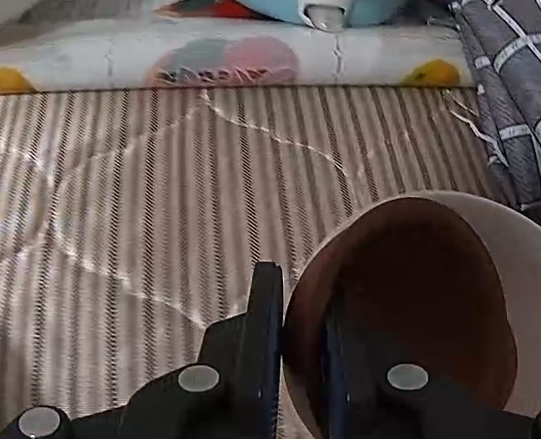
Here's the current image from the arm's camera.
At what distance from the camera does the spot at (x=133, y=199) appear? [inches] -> 9.4 in
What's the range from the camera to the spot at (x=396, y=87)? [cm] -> 29.9 cm
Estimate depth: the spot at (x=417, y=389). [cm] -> 7.5 cm
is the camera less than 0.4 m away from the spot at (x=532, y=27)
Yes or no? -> Yes
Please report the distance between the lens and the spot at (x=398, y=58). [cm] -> 27.6 cm
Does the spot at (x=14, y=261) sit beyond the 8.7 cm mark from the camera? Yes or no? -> Yes
